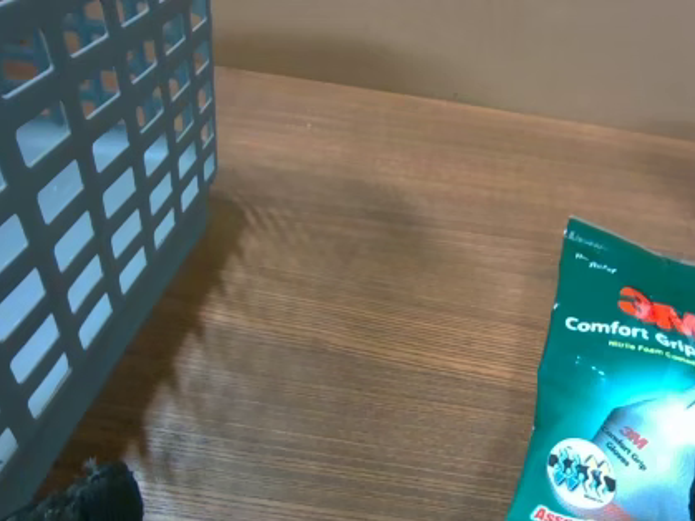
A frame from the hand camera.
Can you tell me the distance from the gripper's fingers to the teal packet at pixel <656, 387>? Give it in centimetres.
22
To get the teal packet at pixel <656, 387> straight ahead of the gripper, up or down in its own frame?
down
